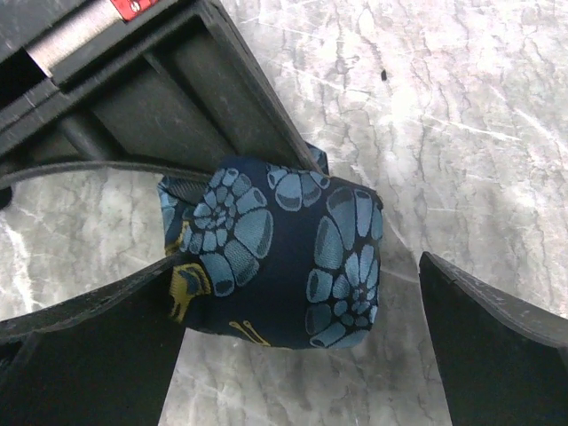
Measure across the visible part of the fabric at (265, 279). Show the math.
Actual size: about 5.6 cm
Endpoints: (262, 344), (272, 165)
Size in pixels = sqrt((272 - 262)^2 + (344 - 165)^2) = 179 px
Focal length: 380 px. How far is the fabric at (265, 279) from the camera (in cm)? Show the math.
Depth = focal length * actual size / size in pixels = 380 * 5.6 / 179 = 11.9 cm
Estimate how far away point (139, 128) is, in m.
0.134
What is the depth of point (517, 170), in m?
0.170
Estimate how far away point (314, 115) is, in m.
0.186
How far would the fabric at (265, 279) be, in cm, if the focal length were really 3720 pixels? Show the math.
Depth = focal length * actual size / size in pixels = 3720 * 5.6 / 179 = 116.4 cm
